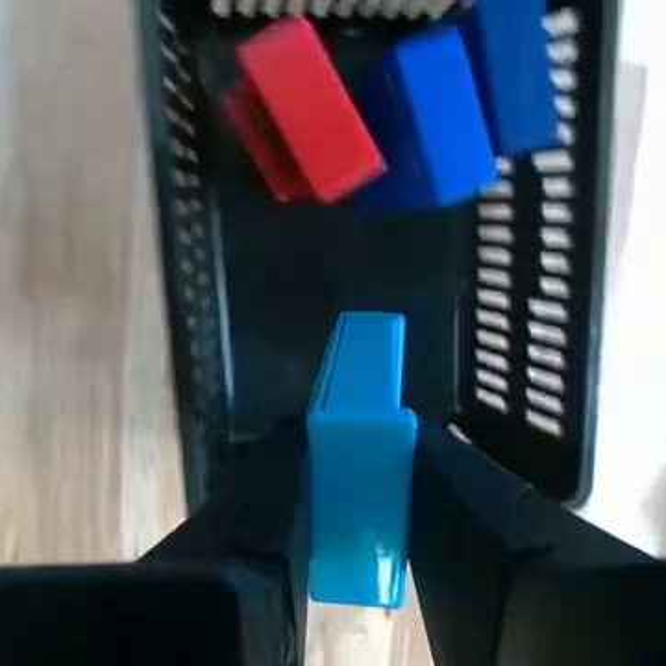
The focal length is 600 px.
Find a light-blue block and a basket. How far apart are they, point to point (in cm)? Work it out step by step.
Light-blue block: pixel (361, 428), depth: about 8.7 cm
Basket: pixel (485, 267), depth: about 19.0 cm
Difference across the image: about 6.0 cm
Depth difference = 19.0 - 8.7 = 10.3 cm
Straight-line distance = sqrt(difference across the image^2 + depth difference^2) = sqrt(6.0^2 + 10.3^2) = 11.9 cm
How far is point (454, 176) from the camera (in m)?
0.131
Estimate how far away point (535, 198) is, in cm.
16.7
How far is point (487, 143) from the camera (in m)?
0.131
